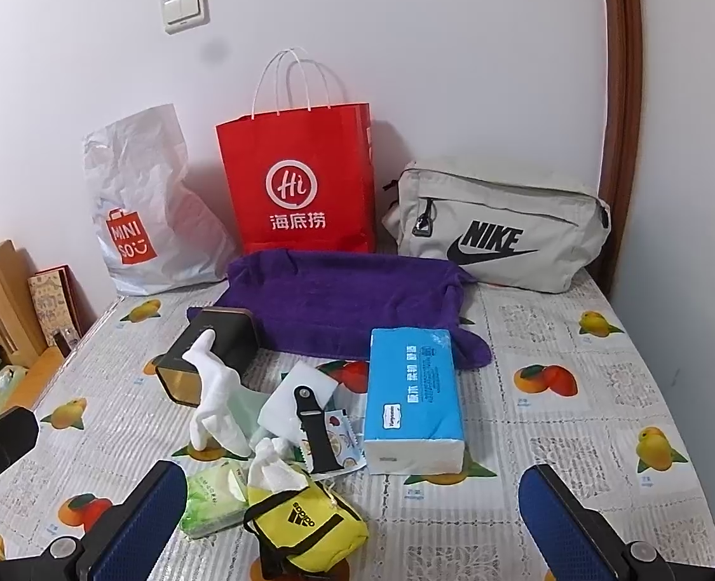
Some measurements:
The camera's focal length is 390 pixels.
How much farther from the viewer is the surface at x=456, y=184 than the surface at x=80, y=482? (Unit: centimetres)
27.2 cm
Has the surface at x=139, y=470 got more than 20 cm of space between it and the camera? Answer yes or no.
yes
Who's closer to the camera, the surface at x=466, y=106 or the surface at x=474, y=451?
the surface at x=474, y=451
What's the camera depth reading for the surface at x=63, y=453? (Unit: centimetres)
35.4 cm
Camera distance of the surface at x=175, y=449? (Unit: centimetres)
36.7 cm
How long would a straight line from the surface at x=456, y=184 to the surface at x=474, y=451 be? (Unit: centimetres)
41.1 cm
